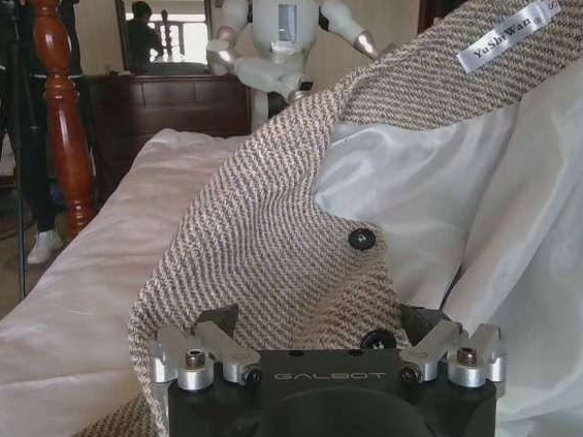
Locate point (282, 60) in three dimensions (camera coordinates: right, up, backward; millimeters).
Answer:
(-39, 683, -1760)

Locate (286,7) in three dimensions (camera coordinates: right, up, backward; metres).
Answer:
(-0.021, 0.871, -1.679)

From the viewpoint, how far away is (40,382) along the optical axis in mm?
321

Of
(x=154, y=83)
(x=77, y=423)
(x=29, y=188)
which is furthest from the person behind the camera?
(x=154, y=83)

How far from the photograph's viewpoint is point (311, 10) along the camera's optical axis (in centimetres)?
171.7

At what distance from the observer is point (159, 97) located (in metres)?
2.950

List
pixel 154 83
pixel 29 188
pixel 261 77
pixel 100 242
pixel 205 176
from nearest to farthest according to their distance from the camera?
pixel 100 242, pixel 205 176, pixel 261 77, pixel 29 188, pixel 154 83

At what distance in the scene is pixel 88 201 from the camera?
3.966ft

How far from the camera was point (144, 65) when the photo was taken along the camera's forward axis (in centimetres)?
321.9

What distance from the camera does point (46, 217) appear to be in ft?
6.977

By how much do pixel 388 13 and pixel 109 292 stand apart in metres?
3.766

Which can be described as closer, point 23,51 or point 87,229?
point 87,229

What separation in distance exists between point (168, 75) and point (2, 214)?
147.8 cm

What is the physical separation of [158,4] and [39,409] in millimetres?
3443

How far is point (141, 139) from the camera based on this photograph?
3.022 metres

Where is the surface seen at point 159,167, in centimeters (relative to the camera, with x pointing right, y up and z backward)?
(-35.6, 13.6, -110.0)

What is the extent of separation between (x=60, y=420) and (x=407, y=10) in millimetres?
3996

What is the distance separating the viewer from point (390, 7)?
352.3 cm

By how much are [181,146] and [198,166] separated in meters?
0.460

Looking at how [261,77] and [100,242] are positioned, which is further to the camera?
[261,77]

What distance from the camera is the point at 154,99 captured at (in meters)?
2.950

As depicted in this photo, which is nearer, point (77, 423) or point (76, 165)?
point (77, 423)

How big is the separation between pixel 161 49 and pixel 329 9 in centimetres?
194.6
